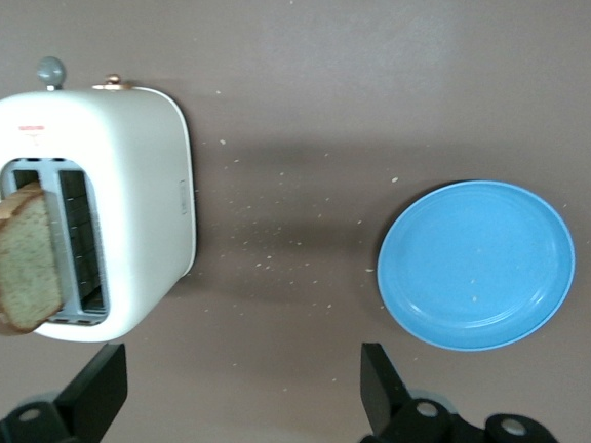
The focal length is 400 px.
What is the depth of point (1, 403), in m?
0.621
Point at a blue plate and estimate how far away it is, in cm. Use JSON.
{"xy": [475, 271], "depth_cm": 44.1}
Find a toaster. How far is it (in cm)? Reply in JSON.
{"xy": [106, 150], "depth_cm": 30.8}
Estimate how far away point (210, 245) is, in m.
0.490
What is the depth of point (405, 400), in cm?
11.3
